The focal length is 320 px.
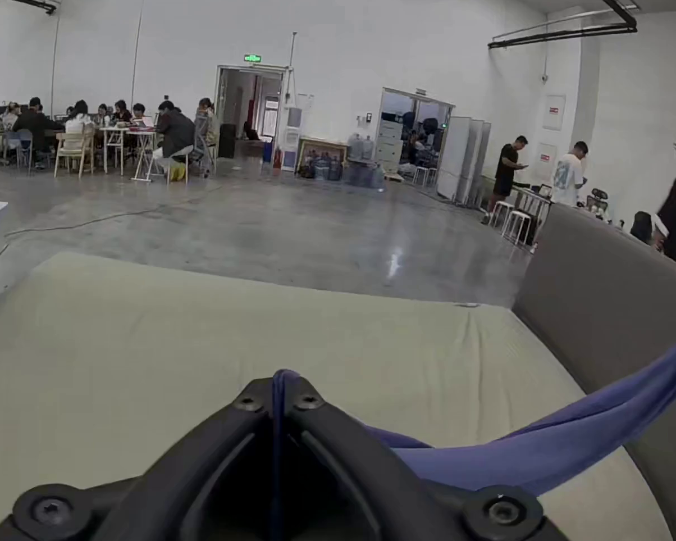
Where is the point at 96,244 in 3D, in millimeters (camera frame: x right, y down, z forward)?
(-1862, -174, 1987)

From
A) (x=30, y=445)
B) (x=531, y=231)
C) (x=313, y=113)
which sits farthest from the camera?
(x=313, y=113)

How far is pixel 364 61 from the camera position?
5.669 m

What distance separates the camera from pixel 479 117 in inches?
254.27

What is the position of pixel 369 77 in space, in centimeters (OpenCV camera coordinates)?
(79.8, -392.3, 583.6)

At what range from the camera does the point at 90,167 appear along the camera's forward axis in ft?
12.555

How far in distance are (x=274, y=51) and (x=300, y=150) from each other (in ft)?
7.143

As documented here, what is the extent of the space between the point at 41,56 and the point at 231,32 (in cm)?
493.3

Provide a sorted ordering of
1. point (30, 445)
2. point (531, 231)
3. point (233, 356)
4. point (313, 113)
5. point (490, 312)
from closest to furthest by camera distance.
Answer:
point (30, 445), point (233, 356), point (490, 312), point (531, 231), point (313, 113)

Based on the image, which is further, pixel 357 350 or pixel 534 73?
pixel 534 73

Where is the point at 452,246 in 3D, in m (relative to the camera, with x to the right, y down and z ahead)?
(1.409, -0.270, 3.783)

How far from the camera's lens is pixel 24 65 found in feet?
12.965

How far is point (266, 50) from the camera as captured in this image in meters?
5.282

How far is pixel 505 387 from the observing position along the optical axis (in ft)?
2.806

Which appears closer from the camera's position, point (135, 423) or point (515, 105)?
point (135, 423)

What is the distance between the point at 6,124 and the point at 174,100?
3.479 m

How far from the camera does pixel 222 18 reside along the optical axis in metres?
4.792

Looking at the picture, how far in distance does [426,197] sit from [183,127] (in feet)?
15.915

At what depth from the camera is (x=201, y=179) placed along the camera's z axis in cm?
446.5

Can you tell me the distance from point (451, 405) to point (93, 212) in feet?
11.039

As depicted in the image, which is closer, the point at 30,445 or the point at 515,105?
the point at 30,445

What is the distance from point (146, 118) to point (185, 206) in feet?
7.246

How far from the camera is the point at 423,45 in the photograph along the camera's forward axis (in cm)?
564.1
